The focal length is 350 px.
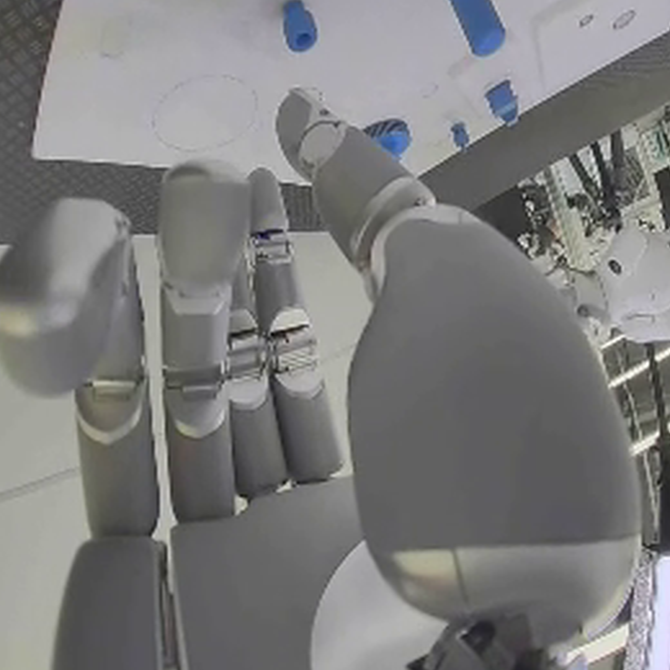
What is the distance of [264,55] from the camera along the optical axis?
155 millimetres

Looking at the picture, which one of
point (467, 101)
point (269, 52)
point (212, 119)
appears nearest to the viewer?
point (269, 52)

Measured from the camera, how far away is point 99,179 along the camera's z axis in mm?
206

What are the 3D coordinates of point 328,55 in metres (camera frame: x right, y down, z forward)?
(-0.005, -0.125, 0.169)

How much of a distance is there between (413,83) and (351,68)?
6.0 cm

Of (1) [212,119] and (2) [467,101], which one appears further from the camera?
(2) [467,101]

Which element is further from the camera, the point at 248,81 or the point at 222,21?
the point at 248,81

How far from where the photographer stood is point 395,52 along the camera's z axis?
18.2 cm

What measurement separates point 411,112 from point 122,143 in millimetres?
220

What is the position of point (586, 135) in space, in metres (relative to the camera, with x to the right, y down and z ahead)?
(0.441, -0.266, 0.466)

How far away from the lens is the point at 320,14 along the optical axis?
139 mm

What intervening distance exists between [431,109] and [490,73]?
5.8cm

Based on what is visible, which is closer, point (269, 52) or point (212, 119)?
point (269, 52)

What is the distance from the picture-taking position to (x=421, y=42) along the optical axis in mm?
178

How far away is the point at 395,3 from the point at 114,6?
0.439 feet

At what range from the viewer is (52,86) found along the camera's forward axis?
0.115m

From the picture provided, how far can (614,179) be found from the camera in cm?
61.3

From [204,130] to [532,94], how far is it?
0.302 meters

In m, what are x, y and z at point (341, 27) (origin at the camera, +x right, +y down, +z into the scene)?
(0.002, -0.127, 0.151)

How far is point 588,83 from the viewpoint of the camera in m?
0.287

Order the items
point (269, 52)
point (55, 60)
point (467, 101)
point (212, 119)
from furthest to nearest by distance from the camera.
1. point (467, 101)
2. point (212, 119)
3. point (269, 52)
4. point (55, 60)

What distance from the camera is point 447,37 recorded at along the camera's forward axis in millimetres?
177

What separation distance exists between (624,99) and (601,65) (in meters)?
0.191
